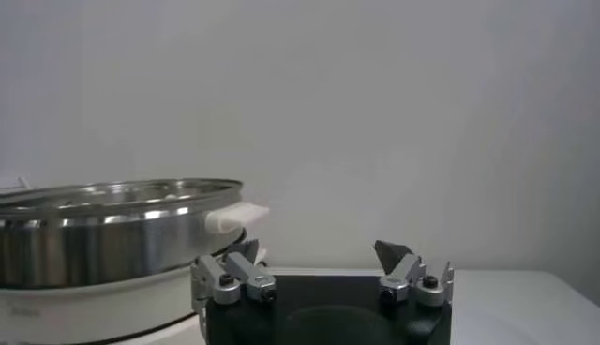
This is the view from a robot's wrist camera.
distance camera the steamer at (113, 234) 27.1 cm
From the camera's point of view, which is nearer: the spot at (528, 34) or the spot at (127, 240)? The spot at (127, 240)
camera distance: the spot at (139, 186) less than the spot at (385, 189)? True or false? True
What's the z-distance of the spot at (510, 203) from the camera? 56.9 cm
How far off is the spot at (345, 294) from whoever took this picture? 15.0 cm
Would you say the spot at (574, 50) sits under 20 cm away from the camera? True or false? False
What's the as-the-crow-flies distance from the steamer at (113, 234) to the spot at (385, 189)? 47.0 cm
